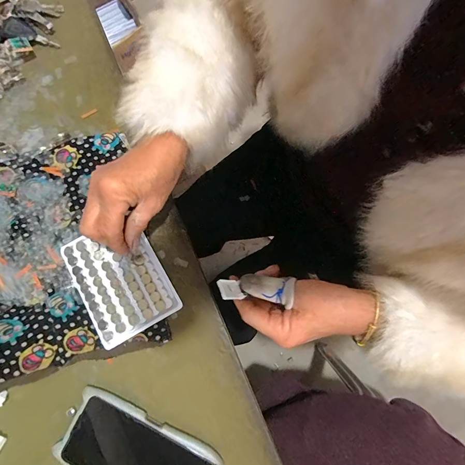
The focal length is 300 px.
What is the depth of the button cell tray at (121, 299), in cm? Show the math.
Edges: (79, 236), (133, 337)
Physical size: about 13.1 cm
Apparent size = sqrt((133 - 79)^2 + (337 - 236)^2) = 115 px
Distance from the camera = focal length * physical size / apparent size = 300 * 13.1 / 115 = 34.2 cm
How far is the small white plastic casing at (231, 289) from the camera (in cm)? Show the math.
Edges: (220, 295), (246, 295)
Physical size: about 2.5 cm
Apparent size = 246 - 220 = 26 px
Distance from the camera = focal length * physical size / apparent size = 300 * 2.5 / 26 = 28.8 cm
